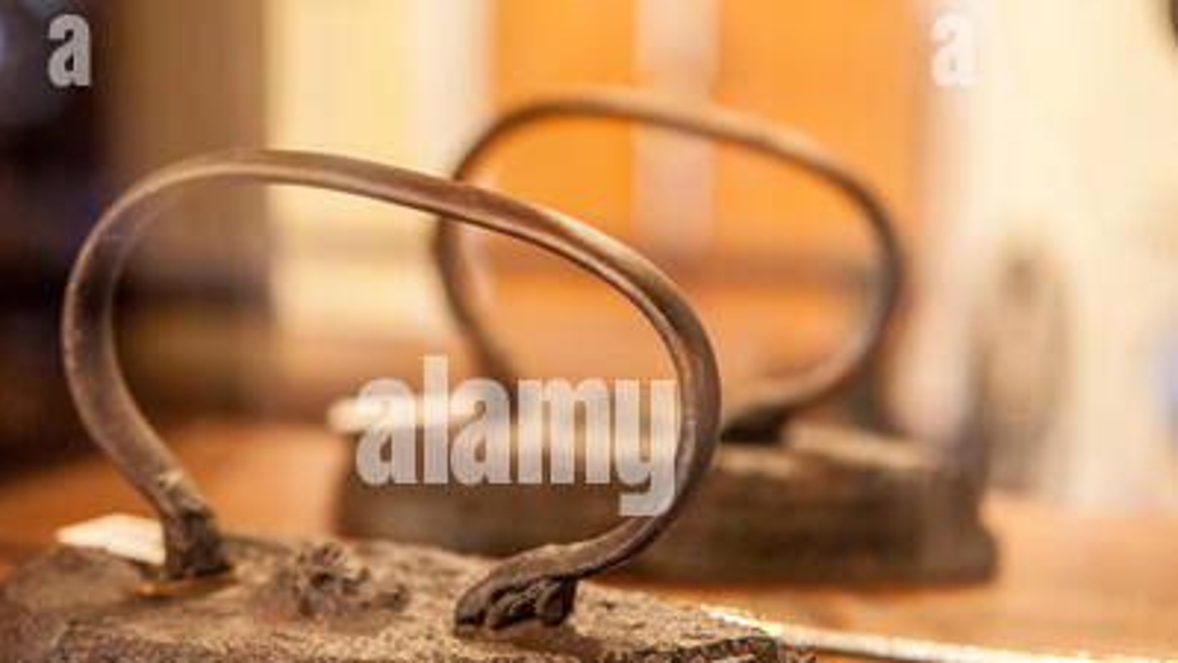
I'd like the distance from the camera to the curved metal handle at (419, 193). Approximately 406 mm
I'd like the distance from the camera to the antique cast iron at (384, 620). Approximately 433 mm
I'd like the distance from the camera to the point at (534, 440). Approximately 593 mm
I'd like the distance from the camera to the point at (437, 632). Approximately 428 mm
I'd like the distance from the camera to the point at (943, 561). Approximately 581 mm
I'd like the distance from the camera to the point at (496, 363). Approximately 603 mm
